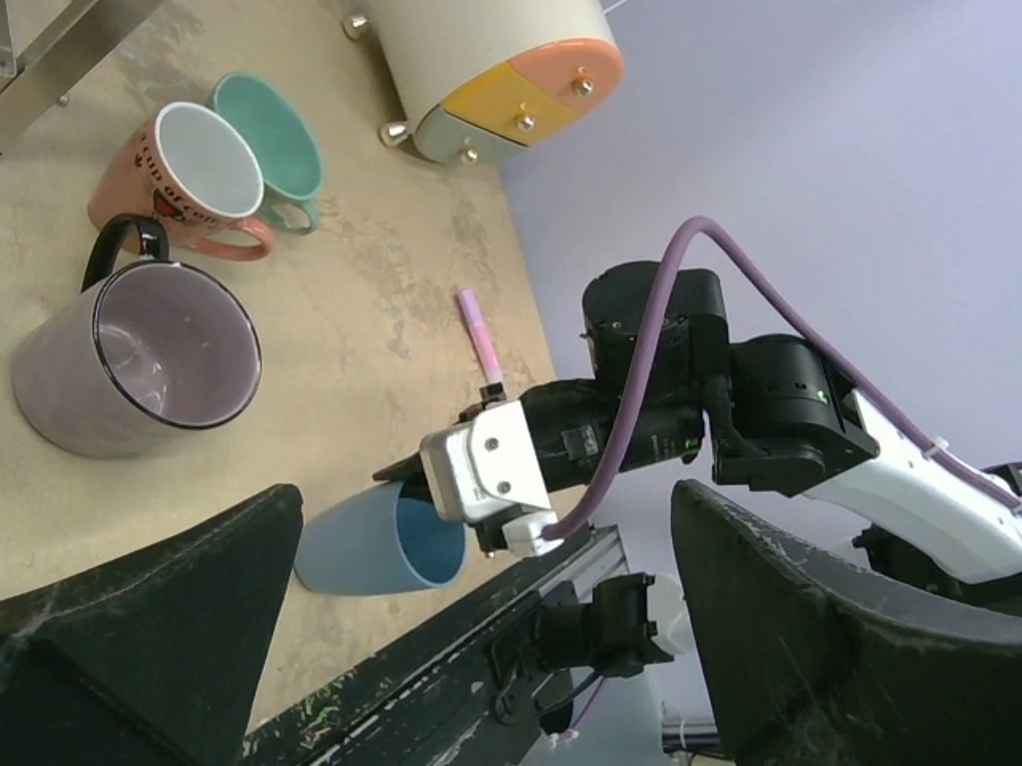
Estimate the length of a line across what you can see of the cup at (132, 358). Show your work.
Real span ≈ 11.6 cm
Opposite edges: (53, 441), (212, 277)
Span in the image = sqrt((212 - 53)^2 + (441 - 277)^2) = 228 px
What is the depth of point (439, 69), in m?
0.604
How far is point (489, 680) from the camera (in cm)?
58.3
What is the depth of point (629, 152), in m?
0.896
